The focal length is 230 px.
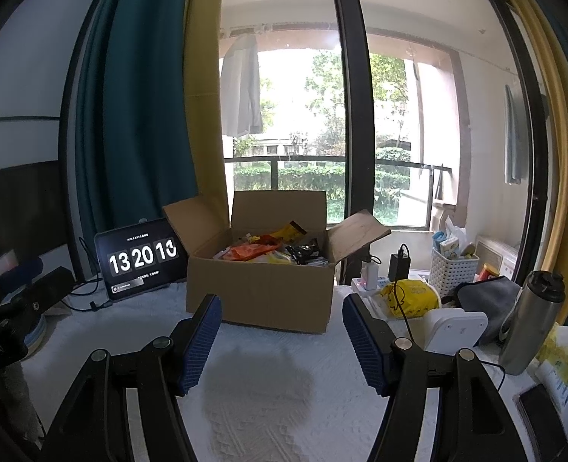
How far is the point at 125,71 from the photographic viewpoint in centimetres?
41.8

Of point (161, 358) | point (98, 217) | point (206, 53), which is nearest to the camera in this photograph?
point (161, 358)

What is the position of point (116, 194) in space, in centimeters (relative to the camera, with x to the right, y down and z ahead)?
(-49.2, -11.0, 54.9)

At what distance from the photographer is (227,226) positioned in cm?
63.5

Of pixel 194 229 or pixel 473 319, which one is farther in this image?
pixel 194 229

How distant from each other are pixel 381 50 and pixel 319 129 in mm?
1319

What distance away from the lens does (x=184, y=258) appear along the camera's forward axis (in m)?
0.583

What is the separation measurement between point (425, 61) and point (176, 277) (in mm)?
2656

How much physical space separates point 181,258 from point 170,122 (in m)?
0.351

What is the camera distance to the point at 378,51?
5.552 ft

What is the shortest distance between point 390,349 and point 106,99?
0.779 m

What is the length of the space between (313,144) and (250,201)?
1131 millimetres

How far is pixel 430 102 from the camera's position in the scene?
5.639 ft

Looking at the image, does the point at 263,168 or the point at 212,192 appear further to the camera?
the point at 263,168

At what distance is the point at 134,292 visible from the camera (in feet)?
1.568

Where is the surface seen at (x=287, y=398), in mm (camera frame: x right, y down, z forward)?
(6, 228, 258)

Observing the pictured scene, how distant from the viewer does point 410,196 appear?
6.511ft

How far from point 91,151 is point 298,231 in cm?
65.4

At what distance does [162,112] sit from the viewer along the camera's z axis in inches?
18.23

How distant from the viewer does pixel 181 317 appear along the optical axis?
16.78 inches

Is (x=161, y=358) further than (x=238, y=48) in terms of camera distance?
No

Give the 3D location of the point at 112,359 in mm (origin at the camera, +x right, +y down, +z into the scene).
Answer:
(-66, 49, 61)

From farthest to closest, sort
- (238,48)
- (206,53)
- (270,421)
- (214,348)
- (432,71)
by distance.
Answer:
(432,71) → (238,48) → (206,53) → (214,348) → (270,421)
